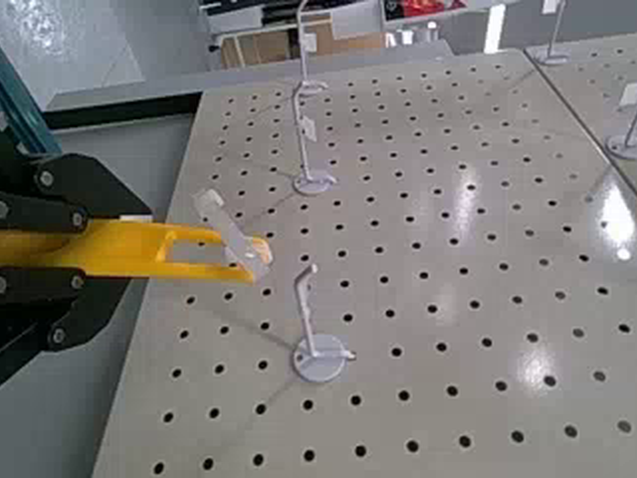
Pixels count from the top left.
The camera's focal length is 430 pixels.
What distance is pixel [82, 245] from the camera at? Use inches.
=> approx. 4.6 inches
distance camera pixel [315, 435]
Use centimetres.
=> approx. 24.6 centimetres
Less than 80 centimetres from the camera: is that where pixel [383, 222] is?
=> yep
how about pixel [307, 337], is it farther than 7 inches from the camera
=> yep
